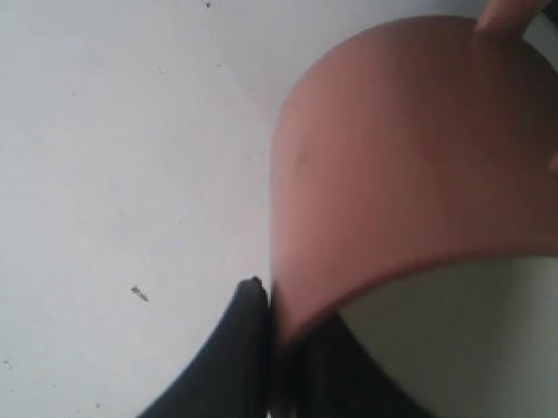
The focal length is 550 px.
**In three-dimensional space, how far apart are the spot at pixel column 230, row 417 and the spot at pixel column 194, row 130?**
0.139m

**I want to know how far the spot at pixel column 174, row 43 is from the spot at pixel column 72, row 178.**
0.060m

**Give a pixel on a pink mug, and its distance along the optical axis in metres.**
column 420, row 144, 0.096m

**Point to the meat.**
Can't see any meat

